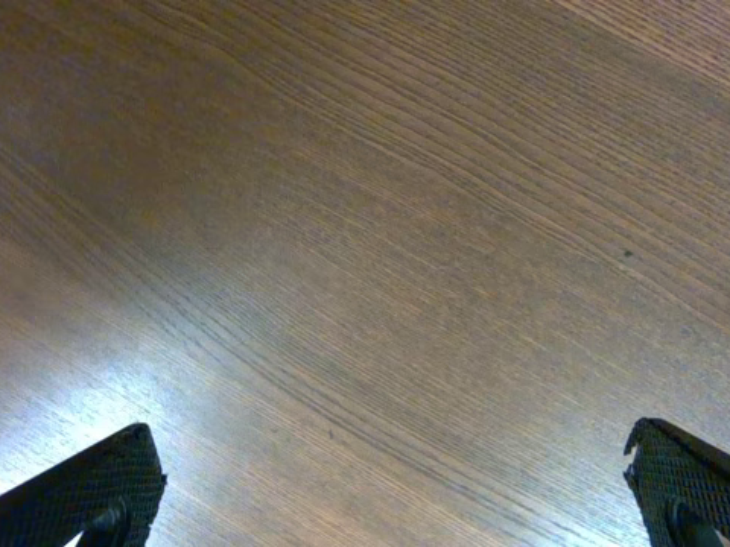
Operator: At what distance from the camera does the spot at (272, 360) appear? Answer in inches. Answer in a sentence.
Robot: The depth is 12.5 in.
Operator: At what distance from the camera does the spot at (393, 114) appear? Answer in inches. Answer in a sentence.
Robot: The depth is 10.8 in.
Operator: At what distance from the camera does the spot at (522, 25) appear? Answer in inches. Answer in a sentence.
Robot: The depth is 9.9 in.
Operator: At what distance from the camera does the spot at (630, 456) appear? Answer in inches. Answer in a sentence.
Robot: The depth is 10.6 in.
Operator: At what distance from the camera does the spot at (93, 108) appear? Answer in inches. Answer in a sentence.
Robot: The depth is 12.7 in.
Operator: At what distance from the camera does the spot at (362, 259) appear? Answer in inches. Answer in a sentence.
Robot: The depth is 11.5 in.
